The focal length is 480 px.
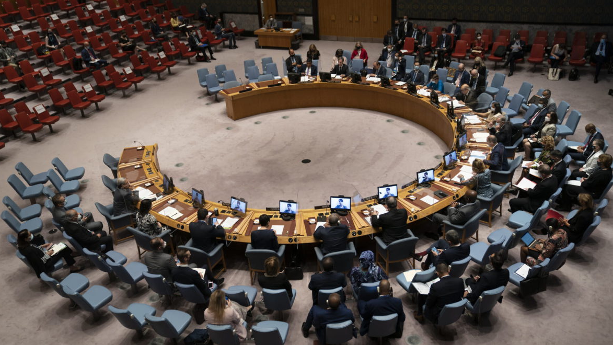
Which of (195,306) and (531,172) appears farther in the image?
(531,172)

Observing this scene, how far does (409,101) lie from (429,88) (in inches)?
25.5

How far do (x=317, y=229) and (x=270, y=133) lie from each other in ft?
20.5

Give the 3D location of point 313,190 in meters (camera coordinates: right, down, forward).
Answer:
(0.16, 0.40, 10.56)

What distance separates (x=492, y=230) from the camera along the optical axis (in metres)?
8.86

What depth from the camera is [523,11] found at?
17.4 metres

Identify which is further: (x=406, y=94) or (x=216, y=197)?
(x=406, y=94)

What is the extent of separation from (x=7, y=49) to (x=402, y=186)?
13992 millimetres

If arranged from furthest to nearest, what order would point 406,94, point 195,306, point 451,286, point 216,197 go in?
point 406,94 → point 216,197 → point 195,306 → point 451,286

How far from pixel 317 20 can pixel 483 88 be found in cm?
1053

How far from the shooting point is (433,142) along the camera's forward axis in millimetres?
12352

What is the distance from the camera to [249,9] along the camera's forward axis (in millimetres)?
22327

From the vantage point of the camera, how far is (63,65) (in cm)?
1668

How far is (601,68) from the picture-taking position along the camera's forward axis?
1602cm

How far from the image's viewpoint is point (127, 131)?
546 inches

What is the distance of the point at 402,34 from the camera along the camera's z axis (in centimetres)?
1846

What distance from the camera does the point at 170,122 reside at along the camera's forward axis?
1439cm

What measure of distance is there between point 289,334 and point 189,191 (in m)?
4.85

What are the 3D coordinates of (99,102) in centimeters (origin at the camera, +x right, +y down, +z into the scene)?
(-693, -235, 1596)

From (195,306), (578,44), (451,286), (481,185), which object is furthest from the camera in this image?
(578,44)

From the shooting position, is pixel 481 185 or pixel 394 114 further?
pixel 394 114

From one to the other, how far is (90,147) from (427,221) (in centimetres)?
930

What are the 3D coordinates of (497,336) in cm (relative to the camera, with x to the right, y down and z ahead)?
(262, 226, 657)
